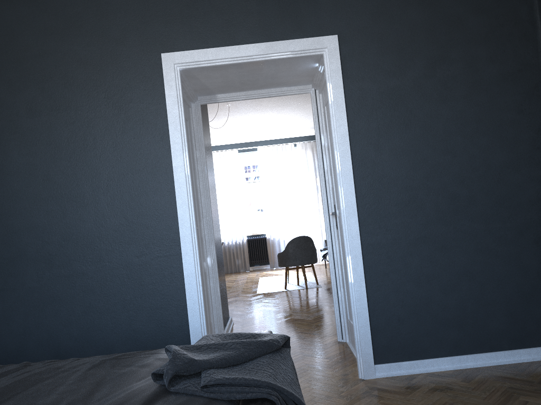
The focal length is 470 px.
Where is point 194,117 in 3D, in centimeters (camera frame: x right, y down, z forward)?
(-66, -80, 403)

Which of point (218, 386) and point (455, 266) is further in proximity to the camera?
point (455, 266)

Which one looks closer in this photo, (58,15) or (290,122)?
(58,15)

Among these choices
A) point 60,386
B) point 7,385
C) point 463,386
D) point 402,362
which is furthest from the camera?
point 402,362

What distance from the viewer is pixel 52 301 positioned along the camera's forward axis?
10.1 feet

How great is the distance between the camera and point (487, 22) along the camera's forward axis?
3134mm

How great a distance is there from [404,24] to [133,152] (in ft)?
6.57

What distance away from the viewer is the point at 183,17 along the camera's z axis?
10.3ft

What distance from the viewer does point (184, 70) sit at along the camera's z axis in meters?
3.35

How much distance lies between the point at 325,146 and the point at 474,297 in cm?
167

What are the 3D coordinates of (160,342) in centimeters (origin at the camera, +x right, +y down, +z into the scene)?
(-73, 87, 309)

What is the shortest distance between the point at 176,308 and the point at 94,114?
1405mm

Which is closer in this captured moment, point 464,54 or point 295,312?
point 464,54

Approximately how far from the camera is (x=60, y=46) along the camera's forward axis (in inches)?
123

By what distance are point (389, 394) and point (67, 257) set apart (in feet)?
7.26

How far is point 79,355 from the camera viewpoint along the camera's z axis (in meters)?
3.09

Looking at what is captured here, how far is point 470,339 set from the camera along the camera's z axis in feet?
10.1

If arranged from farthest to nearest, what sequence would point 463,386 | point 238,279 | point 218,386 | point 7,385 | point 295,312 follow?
point 238,279 > point 295,312 > point 463,386 > point 7,385 > point 218,386

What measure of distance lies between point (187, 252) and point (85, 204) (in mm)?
750

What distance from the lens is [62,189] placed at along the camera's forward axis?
3.11 meters

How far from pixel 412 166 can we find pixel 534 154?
82 cm

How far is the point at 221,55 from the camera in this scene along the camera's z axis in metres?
3.10

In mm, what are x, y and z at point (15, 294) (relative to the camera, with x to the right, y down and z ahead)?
(-1683, 559, 3094)
